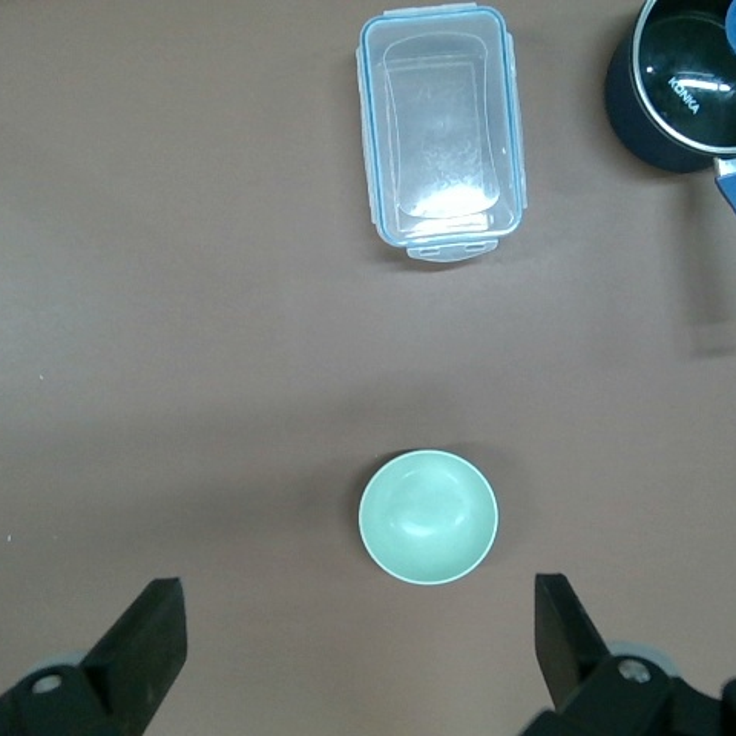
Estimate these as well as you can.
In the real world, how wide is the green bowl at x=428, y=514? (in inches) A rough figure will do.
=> 5
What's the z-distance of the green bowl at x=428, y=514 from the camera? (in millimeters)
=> 626
